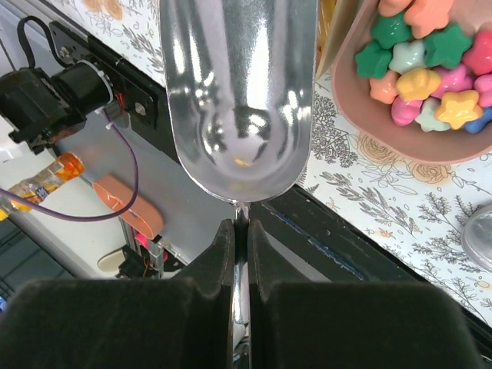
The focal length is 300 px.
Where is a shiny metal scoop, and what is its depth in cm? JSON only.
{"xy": [240, 55], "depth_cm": 10.2}
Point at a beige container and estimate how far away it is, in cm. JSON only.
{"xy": [450, 146], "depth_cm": 19.0}
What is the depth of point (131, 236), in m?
0.927
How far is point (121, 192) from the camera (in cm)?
67.7
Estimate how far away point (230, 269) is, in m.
0.087
